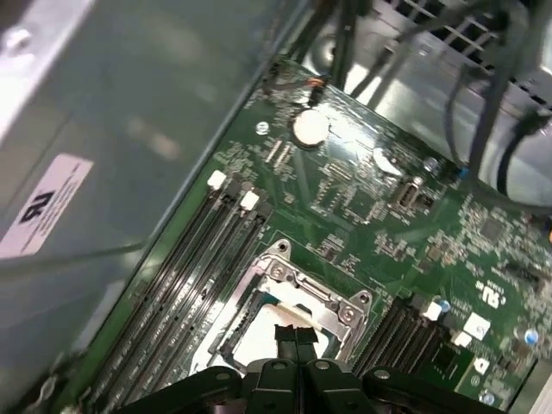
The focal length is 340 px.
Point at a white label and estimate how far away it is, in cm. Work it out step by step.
Position in the image: (39, 215)
Edge pixels: (12, 257), (76, 157)
Apparent size = √((76 - 12)² + (257 - 157)²) = 119 px
Real size ≈ 3.1 cm
Distance = focal length · real size / apparent size = 340 · 3.1 / 119 = 8.9 cm
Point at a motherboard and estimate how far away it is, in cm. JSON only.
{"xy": [323, 220], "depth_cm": 20.1}
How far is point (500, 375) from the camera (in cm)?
20.2
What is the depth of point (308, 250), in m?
0.201
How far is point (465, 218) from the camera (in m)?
0.204
